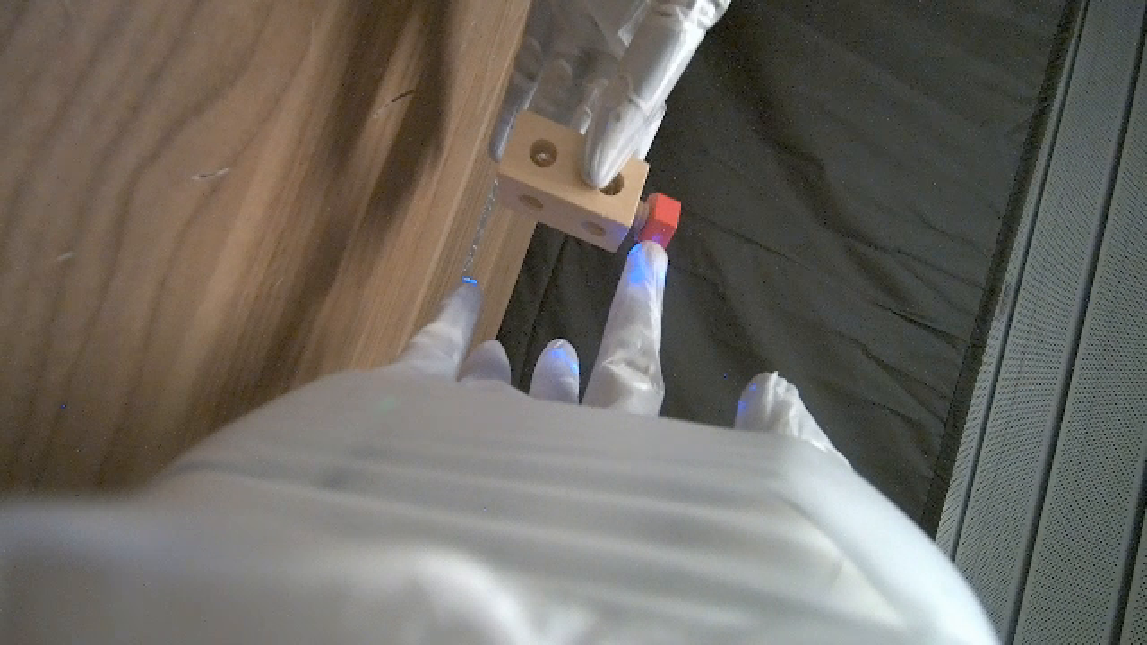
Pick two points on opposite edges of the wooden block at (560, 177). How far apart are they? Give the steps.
Physical size ~ 6.2 cm
Edge pixels: (504, 153), (635, 210)
Apparent size = sqrt((635 - 504)**2 + (210 - 153)**2) = 143 px
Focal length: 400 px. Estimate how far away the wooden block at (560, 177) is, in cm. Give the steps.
Distance = focal length * physical size / apparent size = 400 * 6.2 / 143 = 17.3 cm
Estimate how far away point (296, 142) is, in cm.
16.1
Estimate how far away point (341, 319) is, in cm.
23.0
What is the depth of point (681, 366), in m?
0.674
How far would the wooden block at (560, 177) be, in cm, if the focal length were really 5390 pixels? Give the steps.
Distance = focal length * physical size / apparent size = 5390 * 6.2 / 143 = 233.7 cm
